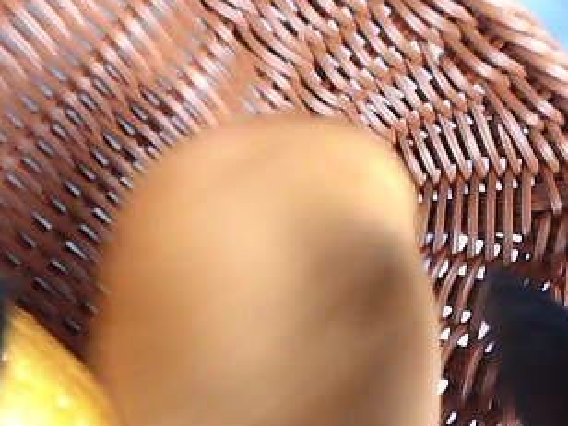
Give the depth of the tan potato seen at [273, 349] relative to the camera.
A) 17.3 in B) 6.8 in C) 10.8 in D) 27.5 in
B) 6.8 in
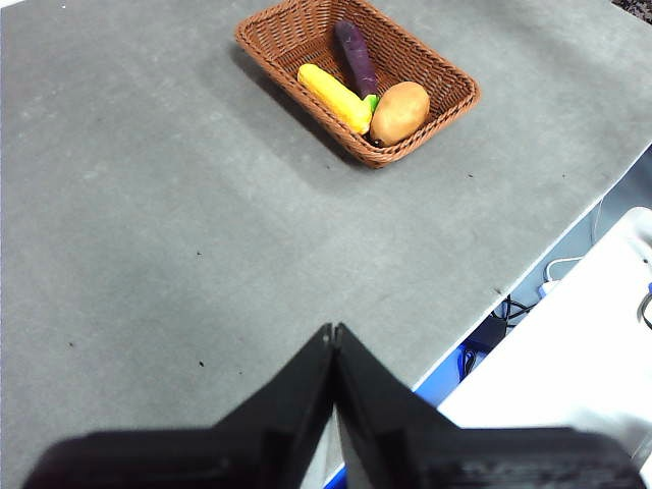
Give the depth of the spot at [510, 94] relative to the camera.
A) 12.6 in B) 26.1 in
B) 26.1 in
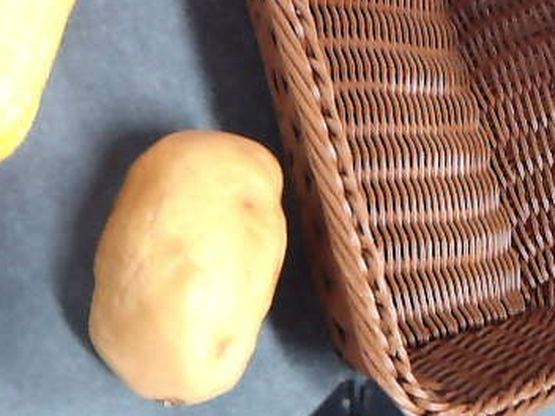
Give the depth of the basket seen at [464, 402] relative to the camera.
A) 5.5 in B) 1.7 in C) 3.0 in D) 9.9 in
D) 9.9 in
